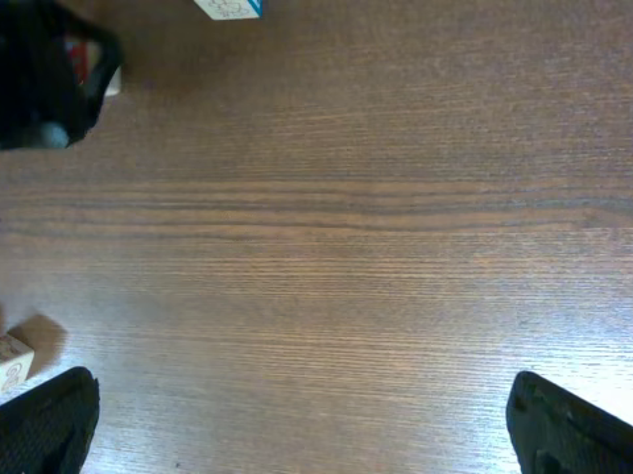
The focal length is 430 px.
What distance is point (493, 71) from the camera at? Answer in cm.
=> approx. 24.3 centimetres
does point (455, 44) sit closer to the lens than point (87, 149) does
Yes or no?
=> yes
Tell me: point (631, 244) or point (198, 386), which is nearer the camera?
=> point (631, 244)
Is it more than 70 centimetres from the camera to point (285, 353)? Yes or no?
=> no
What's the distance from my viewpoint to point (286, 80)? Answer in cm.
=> approx. 26.4 centimetres
